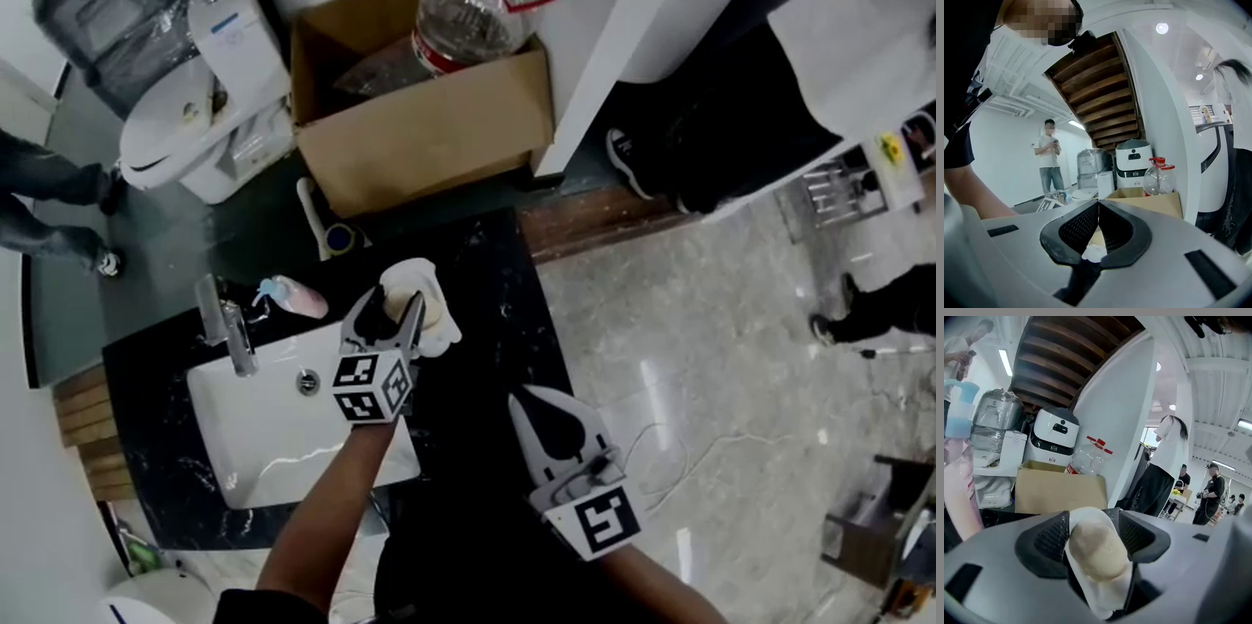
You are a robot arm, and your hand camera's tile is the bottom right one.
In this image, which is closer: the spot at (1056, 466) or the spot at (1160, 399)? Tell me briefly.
The spot at (1056, 466) is closer.

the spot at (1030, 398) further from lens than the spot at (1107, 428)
yes

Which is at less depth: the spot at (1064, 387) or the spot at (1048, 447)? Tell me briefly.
The spot at (1048, 447), by the look of it.

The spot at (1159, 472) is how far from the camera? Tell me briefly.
78.3 cm from the camera.

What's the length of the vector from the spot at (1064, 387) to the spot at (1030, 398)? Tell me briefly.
Estimated: 71.0 cm.

